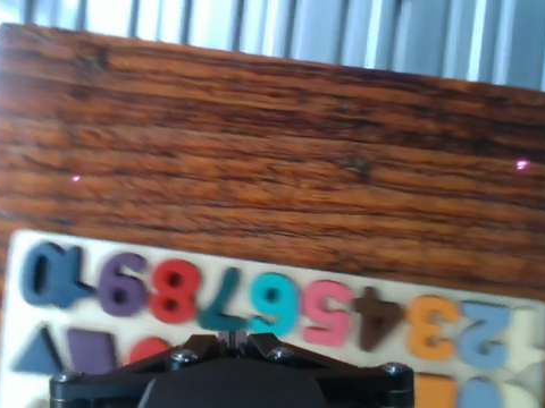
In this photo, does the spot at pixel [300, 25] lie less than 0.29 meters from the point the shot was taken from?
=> nope
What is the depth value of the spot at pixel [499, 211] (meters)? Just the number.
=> 0.404
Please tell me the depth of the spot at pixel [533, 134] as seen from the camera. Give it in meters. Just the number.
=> 0.406
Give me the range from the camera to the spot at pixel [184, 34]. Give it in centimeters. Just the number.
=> 38.7
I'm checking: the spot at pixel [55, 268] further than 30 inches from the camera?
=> nope
